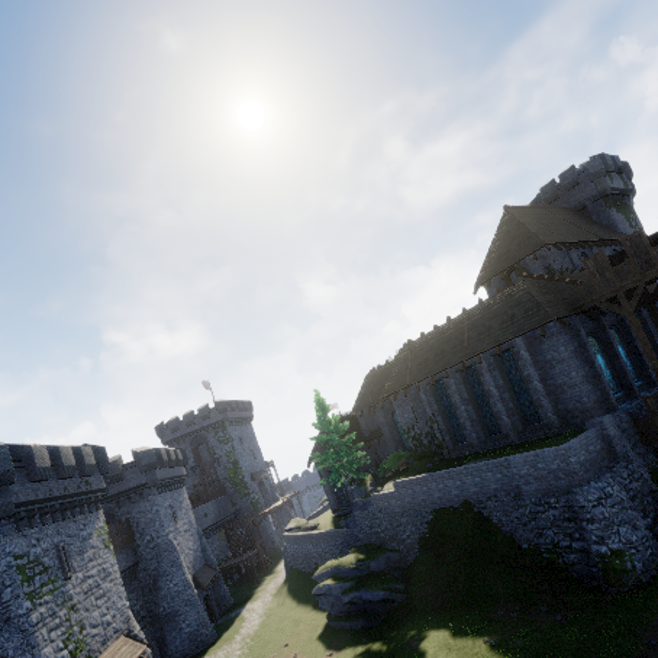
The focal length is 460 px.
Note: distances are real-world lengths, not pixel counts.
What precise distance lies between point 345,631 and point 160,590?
17.4 m

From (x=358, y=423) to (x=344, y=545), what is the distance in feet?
41.2

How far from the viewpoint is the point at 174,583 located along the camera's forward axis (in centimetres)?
3754

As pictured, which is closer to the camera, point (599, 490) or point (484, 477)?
point (599, 490)

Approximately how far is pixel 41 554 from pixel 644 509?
2882cm

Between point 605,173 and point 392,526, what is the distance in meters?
37.9

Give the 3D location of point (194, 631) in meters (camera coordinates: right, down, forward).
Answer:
(-10.95, 24.96, 36.43)

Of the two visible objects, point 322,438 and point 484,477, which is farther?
point 322,438

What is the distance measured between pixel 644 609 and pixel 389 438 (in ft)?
86.7

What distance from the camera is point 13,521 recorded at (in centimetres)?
2144

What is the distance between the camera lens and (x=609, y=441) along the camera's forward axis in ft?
73.2

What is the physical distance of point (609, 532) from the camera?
1872 cm

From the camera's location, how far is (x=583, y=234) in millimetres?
39132

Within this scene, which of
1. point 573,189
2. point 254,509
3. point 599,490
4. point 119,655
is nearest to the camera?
point 599,490

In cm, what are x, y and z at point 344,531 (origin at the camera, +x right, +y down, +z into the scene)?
(132, 1688, 3691)

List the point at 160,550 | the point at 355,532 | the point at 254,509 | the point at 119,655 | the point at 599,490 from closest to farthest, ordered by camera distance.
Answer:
the point at 599,490 < the point at 119,655 < the point at 355,532 < the point at 160,550 < the point at 254,509

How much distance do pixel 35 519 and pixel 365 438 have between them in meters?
28.3

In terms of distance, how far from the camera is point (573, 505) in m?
20.4

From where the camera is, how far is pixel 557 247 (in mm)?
34731

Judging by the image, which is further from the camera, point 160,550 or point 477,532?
point 160,550

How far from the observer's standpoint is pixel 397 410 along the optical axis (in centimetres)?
3644

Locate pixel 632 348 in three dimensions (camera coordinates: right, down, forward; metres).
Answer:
(19.73, 1.41, 29.16)

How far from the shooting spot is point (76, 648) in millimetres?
21906
